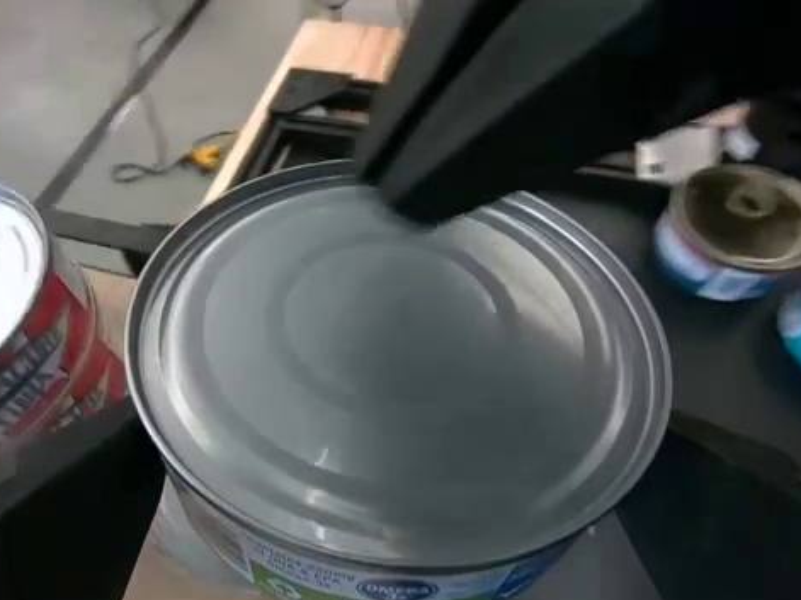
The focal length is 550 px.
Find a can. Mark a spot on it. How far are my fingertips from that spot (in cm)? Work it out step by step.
Where the fingertips would meet: at (384, 407), depth ≈ 11.0 cm
Can: at (400, 390), depth ≈ 8.2 cm
Ahead = object depth - fingertip depth = 8.2 - 11.0 = -2.8 cm
Right of the fingertips ≈ 0.0 cm
Down from the fingertips ≈ -0.7 cm
Total distance = √(ahead² + right² + down²) = √((-2.8)² + 0.0² + (-0.7)²) = 2.9 cm
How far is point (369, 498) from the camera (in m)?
0.073
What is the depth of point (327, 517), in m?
0.072
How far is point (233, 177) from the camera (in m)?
0.430
